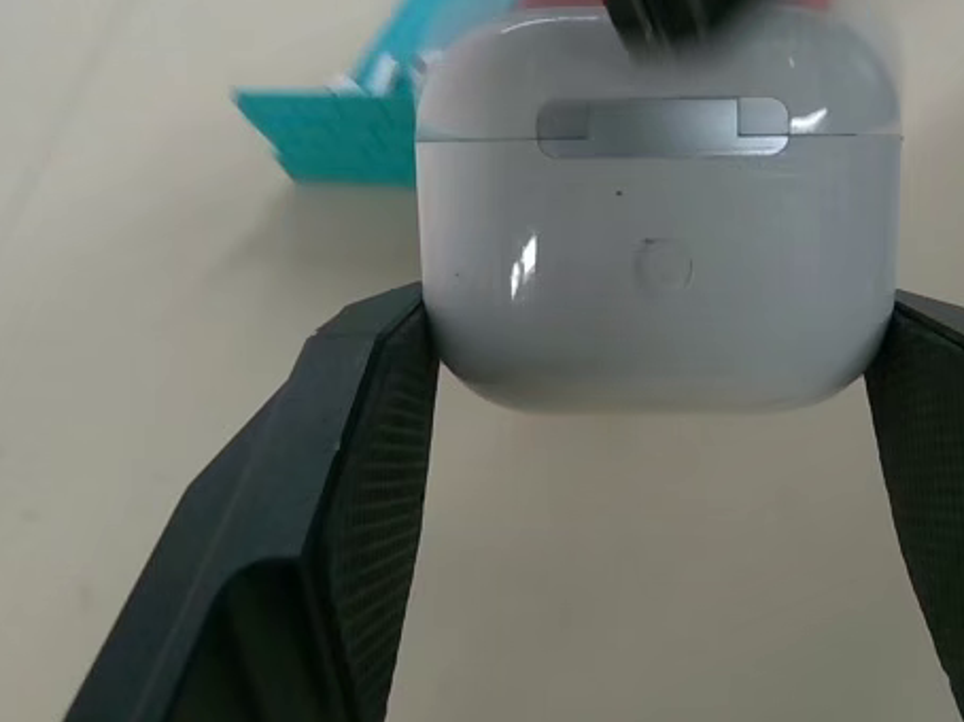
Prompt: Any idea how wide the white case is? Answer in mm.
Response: 37

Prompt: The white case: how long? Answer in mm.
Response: 52

